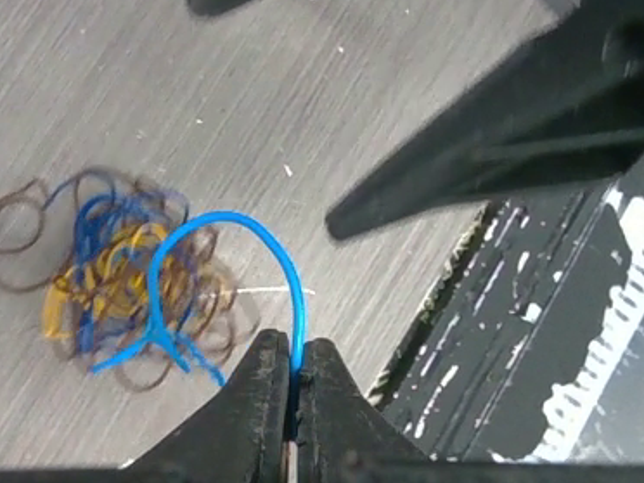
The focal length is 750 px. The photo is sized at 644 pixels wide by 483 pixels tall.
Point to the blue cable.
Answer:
(225, 215)

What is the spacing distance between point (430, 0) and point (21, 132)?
0.829ft

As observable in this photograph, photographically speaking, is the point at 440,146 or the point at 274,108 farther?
the point at 274,108

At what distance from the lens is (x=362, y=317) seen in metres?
0.451

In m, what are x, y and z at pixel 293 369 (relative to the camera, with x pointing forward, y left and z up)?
(0.121, 0.005, -0.021)

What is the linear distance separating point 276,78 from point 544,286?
216mm

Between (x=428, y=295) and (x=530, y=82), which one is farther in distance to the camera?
(x=428, y=295)

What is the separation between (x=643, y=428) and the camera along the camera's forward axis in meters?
0.505

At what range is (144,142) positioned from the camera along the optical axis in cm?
41.4

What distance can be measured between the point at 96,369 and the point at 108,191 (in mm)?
98

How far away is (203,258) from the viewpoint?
42.3cm

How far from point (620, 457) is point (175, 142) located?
1.161ft

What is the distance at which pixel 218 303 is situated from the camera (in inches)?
16.77

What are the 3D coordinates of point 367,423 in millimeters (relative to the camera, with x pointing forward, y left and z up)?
(94, -6, -23)

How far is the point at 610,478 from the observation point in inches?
1.37

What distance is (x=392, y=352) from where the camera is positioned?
1.500ft

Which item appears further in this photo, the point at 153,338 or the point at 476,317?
the point at 476,317

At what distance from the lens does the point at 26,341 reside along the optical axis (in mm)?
397
